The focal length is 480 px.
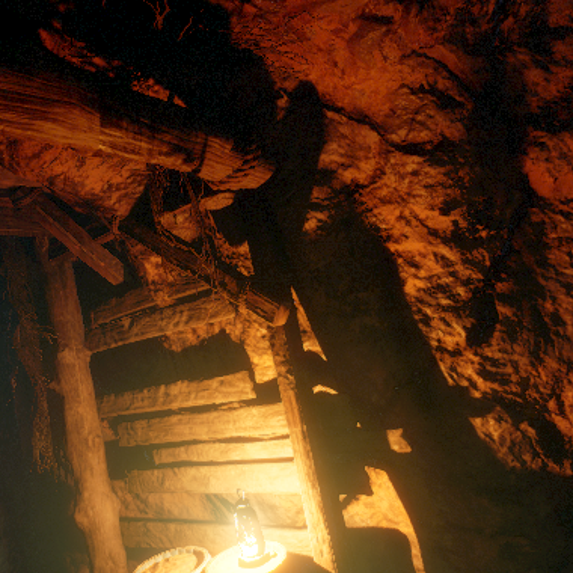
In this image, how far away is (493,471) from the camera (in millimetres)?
3484

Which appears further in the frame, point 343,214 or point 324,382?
point 324,382

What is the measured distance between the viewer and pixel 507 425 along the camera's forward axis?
3.39 m

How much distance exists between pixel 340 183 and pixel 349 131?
1.20 ft

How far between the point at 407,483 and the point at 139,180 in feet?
10.6

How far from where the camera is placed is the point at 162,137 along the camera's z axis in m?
2.47

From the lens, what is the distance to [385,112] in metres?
3.08

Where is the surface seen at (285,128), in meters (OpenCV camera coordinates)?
(-0.02, -1.10, 3.41)

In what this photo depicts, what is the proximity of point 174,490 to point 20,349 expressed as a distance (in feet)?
6.95

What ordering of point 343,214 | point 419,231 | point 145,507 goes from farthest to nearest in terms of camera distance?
1. point 145,507
2. point 343,214
3. point 419,231

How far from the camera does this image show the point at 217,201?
3.46 meters

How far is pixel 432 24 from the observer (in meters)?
2.78

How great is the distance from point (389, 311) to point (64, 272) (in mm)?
3428

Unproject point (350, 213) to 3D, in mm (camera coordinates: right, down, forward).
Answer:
(456, -538, 3624)

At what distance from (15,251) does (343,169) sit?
369cm

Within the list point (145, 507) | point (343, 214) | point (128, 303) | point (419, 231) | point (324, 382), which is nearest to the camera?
point (419, 231)

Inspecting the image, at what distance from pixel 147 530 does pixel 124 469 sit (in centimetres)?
88

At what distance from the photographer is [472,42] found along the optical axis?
293 centimetres

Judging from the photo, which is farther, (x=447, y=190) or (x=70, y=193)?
(x=70, y=193)

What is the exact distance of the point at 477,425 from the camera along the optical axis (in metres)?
3.46

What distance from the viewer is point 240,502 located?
3.44 metres

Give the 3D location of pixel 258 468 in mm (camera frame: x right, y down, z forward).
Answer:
(-249, 1528, 4030)

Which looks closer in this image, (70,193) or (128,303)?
(70,193)
